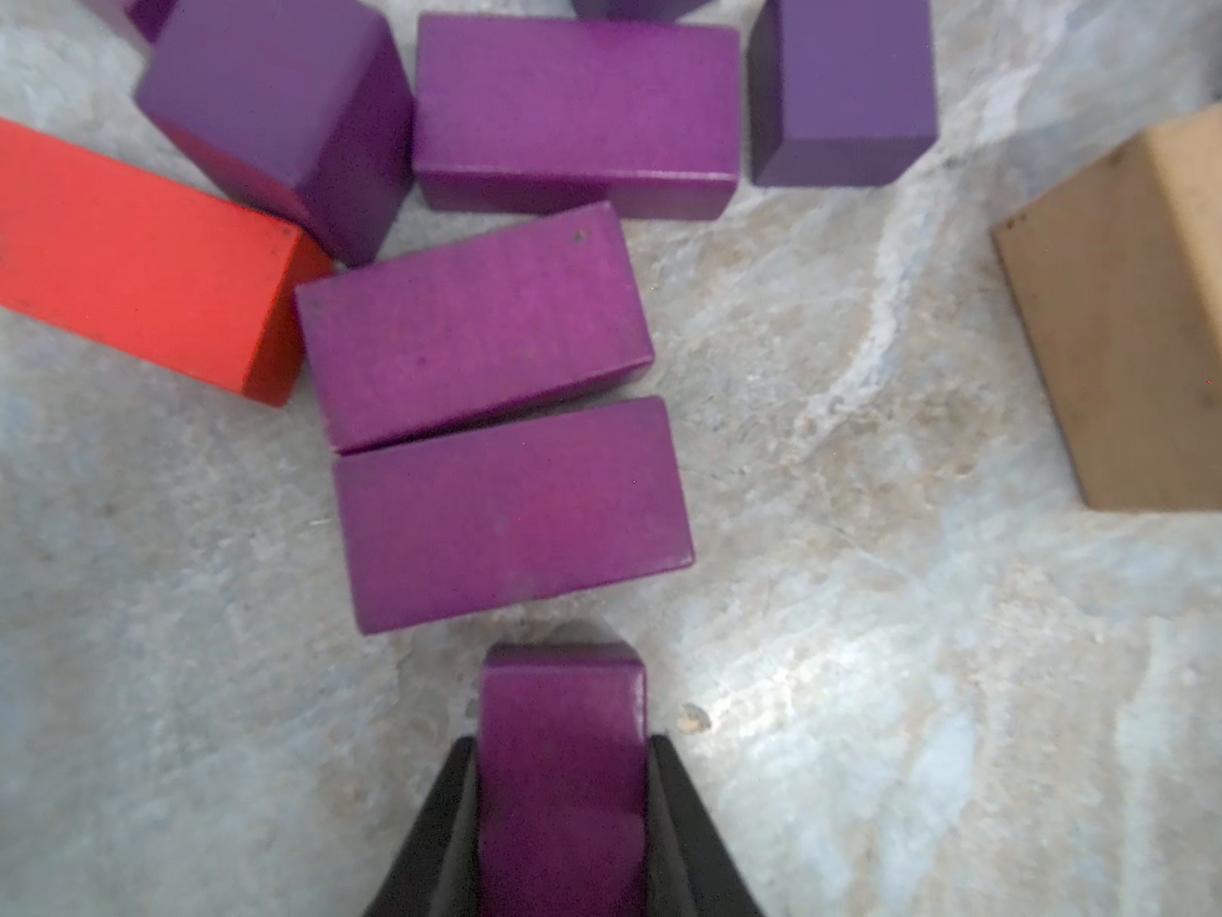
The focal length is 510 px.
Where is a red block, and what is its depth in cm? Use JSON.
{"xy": [108, 254], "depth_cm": 8.9}
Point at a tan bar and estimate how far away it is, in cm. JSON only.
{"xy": [1148, 316], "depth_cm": 8.6}
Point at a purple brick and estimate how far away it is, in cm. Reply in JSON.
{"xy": [559, 707], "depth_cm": 8.6}
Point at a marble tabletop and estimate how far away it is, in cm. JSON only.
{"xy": [870, 634], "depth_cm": 10.2}
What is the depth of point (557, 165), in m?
0.093
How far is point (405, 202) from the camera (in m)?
0.107
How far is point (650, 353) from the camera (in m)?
0.091
